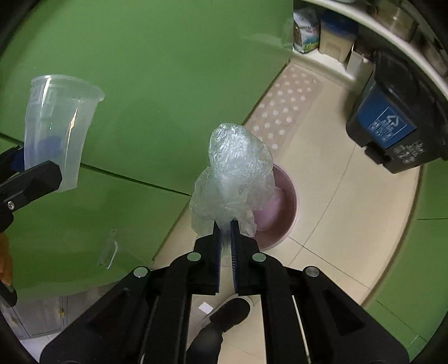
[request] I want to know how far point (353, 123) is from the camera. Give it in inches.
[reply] 20.4 in, roughly.
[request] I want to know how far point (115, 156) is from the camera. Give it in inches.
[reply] 10.3 in, roughly.
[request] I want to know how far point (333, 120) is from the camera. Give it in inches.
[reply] 24.9 in, roughly.
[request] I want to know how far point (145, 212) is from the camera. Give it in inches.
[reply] 17.4 in, roughly.
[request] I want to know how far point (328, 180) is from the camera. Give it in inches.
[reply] 23.5 in, roughly.
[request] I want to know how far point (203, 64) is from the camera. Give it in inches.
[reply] 12.0 in, roughly.
